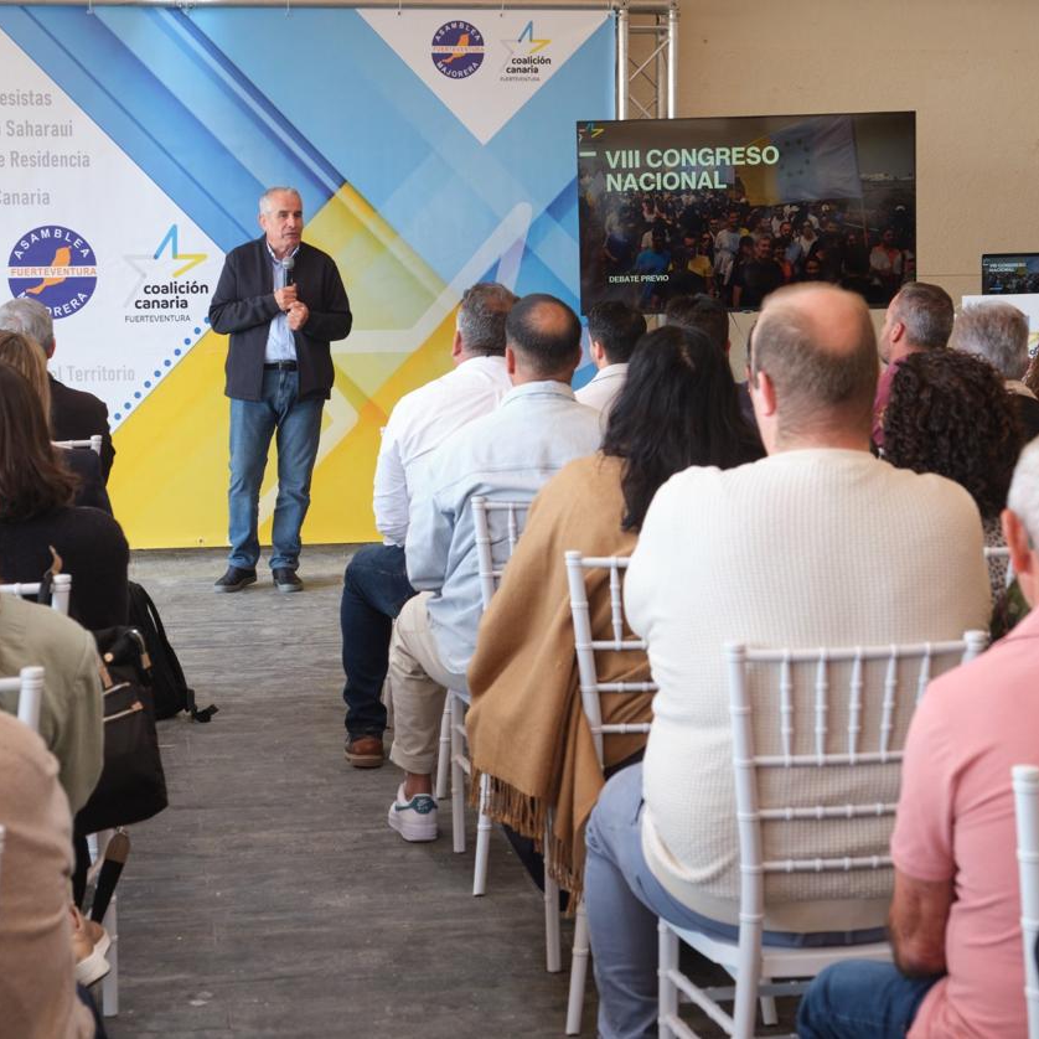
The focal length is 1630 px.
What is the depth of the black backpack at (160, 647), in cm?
429.3
